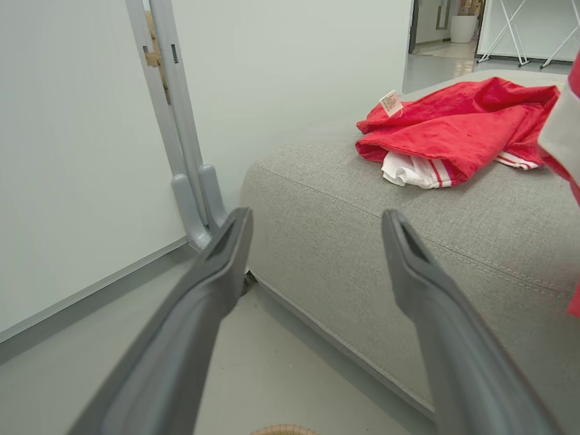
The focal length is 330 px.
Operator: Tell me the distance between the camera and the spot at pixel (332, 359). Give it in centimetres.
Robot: Roughly 58.8 centimetres from the viewpoint.
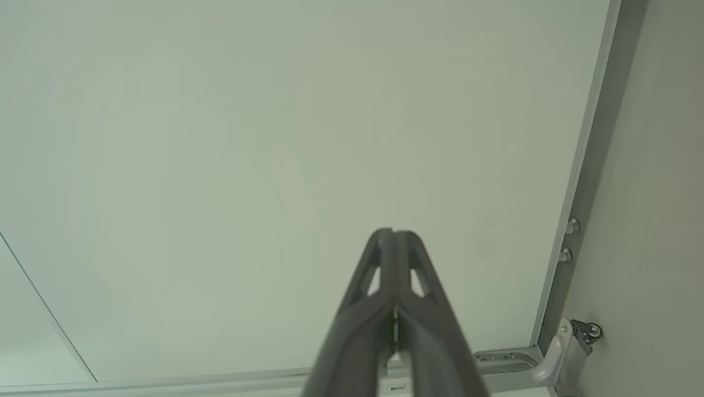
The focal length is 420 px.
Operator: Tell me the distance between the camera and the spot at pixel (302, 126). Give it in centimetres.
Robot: Roughly 77.0 centimetres from the viewpoint.
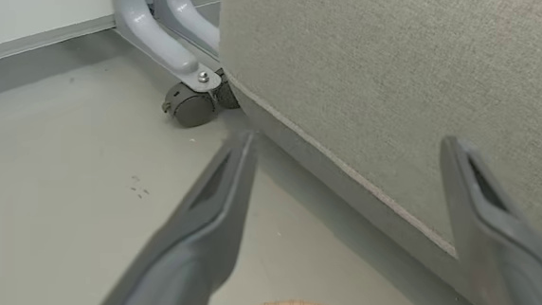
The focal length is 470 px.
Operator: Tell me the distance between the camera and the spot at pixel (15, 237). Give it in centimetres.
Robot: Roughly 49.5 centimetres from the viewpoint.
